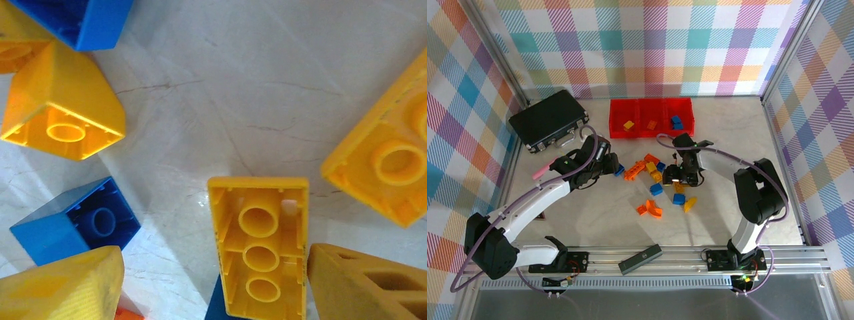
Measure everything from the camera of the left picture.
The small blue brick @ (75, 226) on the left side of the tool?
Yes.

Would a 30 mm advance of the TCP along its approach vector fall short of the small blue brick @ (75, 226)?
No.

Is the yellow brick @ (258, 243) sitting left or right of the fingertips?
right

